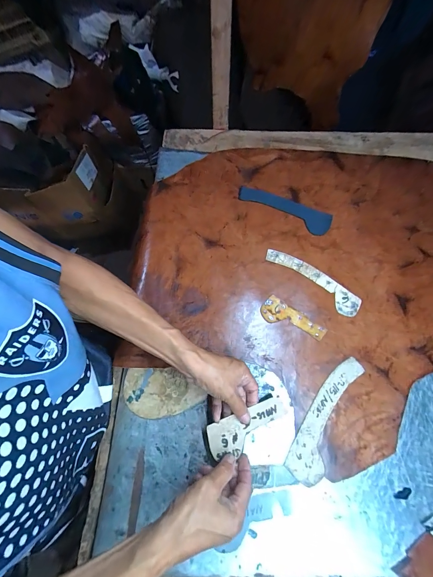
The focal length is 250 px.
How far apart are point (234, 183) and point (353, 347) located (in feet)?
1.381

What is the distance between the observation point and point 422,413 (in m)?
0.420

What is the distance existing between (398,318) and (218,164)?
49.5cm

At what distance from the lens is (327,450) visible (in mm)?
397

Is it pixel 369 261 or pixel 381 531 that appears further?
pixel 369 261

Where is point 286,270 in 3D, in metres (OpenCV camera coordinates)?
(0.140, -0.036, 0.507)

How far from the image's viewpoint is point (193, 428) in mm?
406

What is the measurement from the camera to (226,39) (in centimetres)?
48.3

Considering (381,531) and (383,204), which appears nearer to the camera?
(381,531)

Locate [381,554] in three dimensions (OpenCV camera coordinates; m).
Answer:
(0.229, 0.369, 0.355)

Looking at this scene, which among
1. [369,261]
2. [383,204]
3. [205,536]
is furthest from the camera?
[383,204]

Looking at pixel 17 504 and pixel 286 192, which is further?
pixel 286 192

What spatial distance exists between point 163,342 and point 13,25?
169.5cm

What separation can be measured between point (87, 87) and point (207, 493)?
1593 millimetres

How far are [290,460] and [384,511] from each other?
5.78 inches

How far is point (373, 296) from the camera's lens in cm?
49.0

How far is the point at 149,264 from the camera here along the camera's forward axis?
50.3 centimetres

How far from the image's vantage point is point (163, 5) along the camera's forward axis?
107.8cm

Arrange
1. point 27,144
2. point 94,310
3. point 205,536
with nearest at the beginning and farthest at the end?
point 205,536
point 94,310
point 27,144

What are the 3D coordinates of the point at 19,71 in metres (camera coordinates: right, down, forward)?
(-0.984, -1.082, 1.259)

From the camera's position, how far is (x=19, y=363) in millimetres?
217

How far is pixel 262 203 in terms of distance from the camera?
1.840ft

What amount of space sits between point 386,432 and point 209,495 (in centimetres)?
30.3
